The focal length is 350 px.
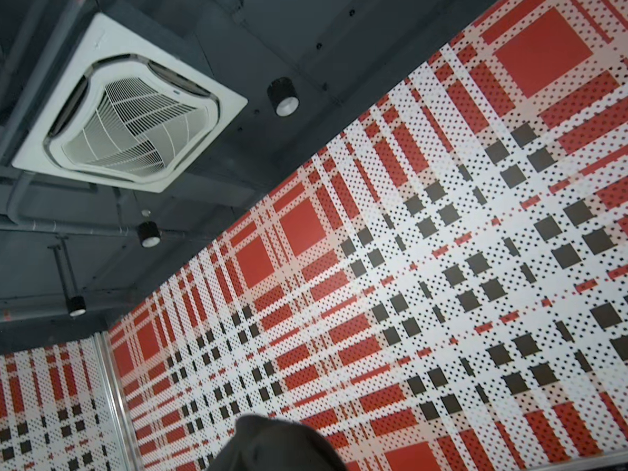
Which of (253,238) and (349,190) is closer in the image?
(349,190)

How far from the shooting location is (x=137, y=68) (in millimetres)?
1567

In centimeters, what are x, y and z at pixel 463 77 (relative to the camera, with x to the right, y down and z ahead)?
(18.7, -18.7, 49.1)

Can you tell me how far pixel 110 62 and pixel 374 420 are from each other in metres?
1.69

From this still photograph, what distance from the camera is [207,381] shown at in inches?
26.70

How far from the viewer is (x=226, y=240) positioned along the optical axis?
0.67 m

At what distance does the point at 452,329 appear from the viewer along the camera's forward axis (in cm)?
48.2

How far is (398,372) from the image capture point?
0.51 meters

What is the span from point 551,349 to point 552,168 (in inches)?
7.61

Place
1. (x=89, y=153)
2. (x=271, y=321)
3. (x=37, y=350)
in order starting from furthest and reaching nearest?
(x=89, y=153) → (x=37, y=350) → (x=271, y=321)

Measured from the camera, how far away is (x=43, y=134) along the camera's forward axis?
1.62 meters

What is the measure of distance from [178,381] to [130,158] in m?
1.72

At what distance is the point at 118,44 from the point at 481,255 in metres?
1.64

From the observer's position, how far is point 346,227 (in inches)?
21.87

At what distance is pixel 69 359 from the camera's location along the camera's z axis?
777 millimetres

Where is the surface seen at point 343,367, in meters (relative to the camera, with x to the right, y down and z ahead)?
(0.043, 0.192, 0.548)

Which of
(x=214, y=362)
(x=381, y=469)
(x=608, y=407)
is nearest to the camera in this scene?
(x=608, y=407)

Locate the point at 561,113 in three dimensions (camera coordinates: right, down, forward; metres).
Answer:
(0.274, -0.127, 0.445)

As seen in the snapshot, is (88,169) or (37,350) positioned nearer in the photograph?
(37,350)

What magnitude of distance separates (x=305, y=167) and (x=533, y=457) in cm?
46.6

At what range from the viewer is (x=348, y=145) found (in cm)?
55.9

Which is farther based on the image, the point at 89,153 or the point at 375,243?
the point at 89,153

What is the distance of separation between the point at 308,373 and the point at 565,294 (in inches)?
13.93
